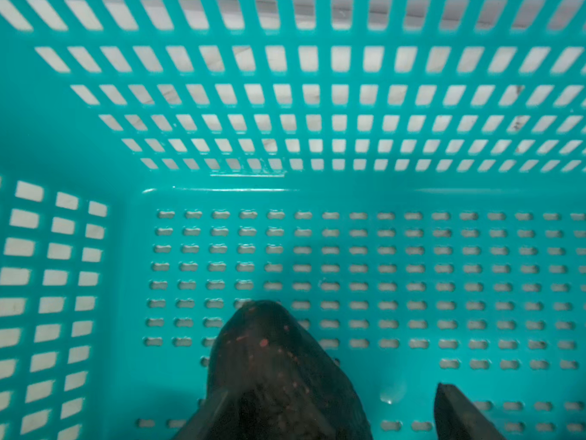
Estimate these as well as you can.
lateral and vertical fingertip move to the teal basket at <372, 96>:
right: 1.7 cm, up: 8.1 cm
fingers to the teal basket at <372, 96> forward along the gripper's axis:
6.0 cm
